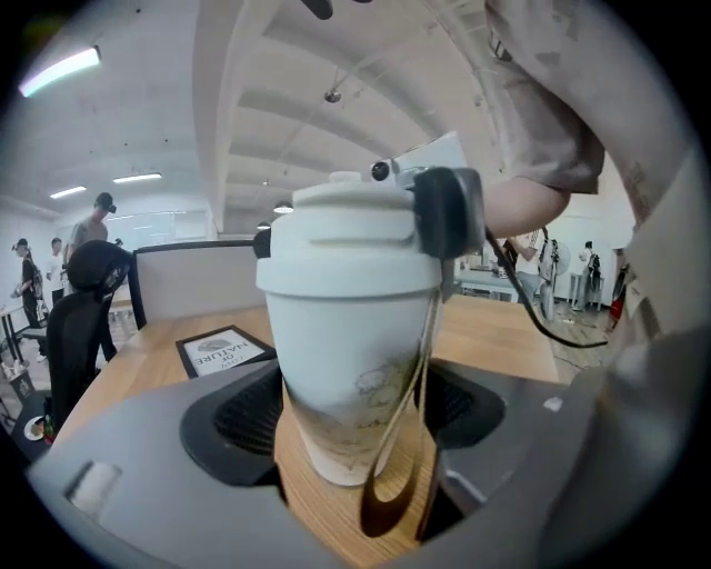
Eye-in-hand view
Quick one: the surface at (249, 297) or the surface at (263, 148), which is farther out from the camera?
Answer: The surface at (263, 148), I'd say.
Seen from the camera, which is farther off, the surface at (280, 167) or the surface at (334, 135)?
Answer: Looks like the surface at (280, 167).
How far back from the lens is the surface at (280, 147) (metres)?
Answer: I'd estimate 3.28 meters.
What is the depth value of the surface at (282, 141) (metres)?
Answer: Close to 3.11 meters.
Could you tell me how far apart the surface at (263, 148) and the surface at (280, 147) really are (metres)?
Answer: Estimated: 0.42 meters.
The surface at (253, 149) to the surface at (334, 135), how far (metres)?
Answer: Around 2.02 meters, point to point.
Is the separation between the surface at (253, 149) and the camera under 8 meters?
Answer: yep
